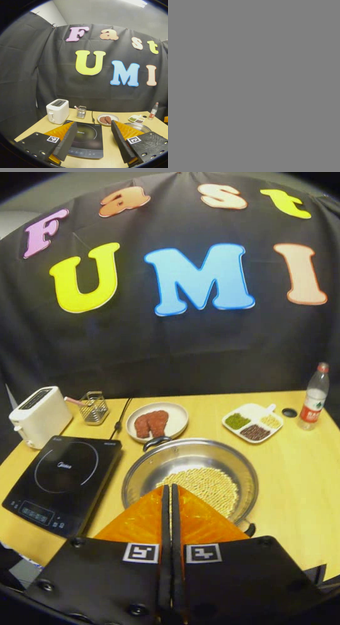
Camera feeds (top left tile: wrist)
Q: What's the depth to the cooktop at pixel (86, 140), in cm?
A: 32.5 cm
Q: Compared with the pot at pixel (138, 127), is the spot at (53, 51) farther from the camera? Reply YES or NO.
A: YES
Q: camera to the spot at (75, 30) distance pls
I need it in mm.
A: 847 mm
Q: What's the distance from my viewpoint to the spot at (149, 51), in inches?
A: 27.7 in
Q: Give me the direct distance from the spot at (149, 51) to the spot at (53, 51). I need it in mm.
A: 1393 mm
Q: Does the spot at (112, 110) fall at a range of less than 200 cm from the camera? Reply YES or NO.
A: YES
